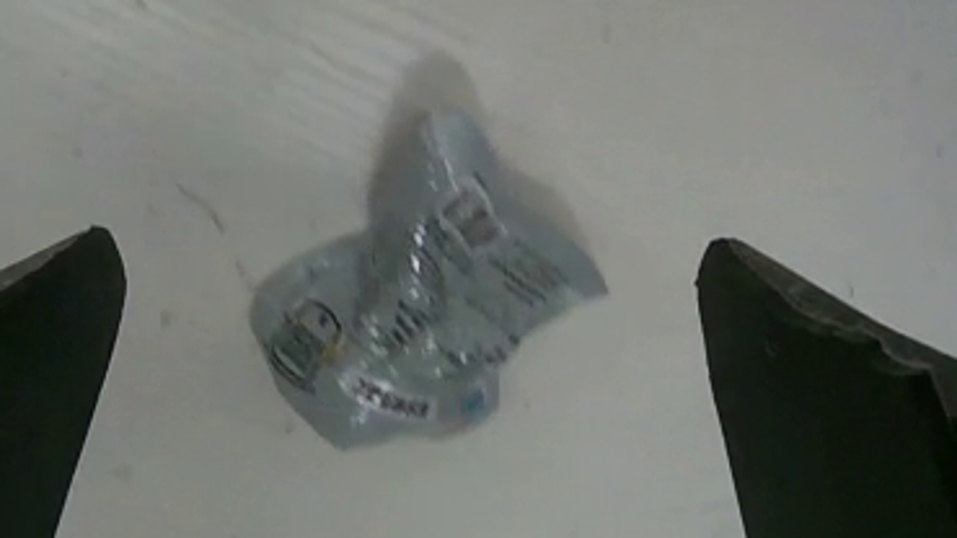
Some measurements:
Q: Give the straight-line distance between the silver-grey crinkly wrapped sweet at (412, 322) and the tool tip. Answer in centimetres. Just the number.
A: 11.4
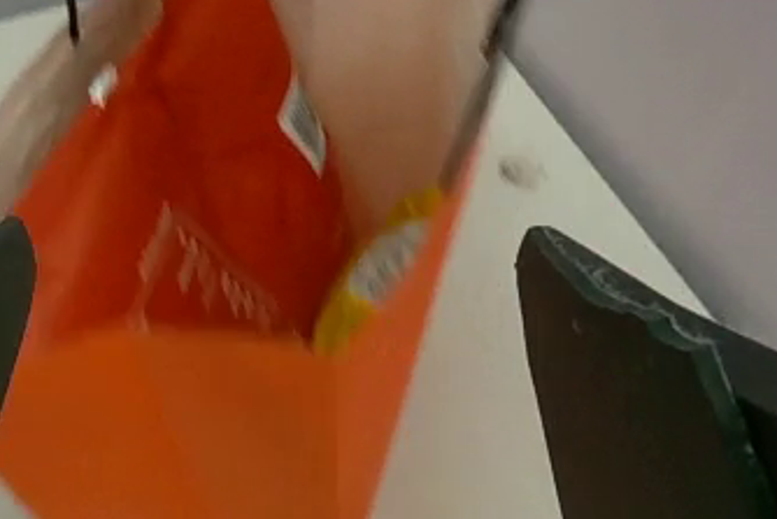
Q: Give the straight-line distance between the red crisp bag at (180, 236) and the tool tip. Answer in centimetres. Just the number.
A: 15.0
